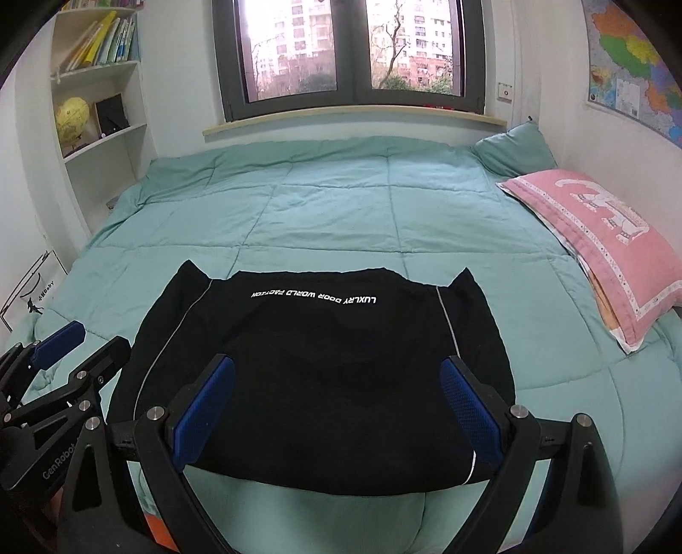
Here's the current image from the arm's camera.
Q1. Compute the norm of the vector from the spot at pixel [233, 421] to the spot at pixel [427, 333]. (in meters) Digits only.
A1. 0.241

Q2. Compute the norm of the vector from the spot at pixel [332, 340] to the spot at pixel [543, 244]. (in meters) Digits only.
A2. 0.585

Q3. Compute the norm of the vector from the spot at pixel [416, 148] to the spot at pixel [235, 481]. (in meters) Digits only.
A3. 1.108

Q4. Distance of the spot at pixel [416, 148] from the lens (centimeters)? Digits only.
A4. 91.3

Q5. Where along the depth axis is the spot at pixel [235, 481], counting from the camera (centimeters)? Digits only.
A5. 22.3

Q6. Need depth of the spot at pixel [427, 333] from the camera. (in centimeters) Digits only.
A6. 29.7

